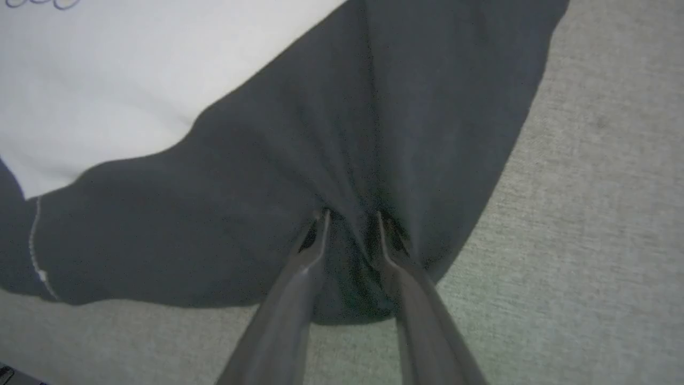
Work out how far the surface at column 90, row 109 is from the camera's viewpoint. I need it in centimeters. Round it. 11 centimeters or so.
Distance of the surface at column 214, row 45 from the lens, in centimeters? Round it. 11 centimeters from the camera.
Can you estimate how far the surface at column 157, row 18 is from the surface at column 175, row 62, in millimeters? It comes to 24 millimeters.
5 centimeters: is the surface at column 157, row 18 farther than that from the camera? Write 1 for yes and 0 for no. 1
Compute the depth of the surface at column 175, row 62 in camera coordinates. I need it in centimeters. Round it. It's roughly 11 centimeters from the lens.
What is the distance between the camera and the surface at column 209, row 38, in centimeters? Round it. I'd say 11 centimeters.
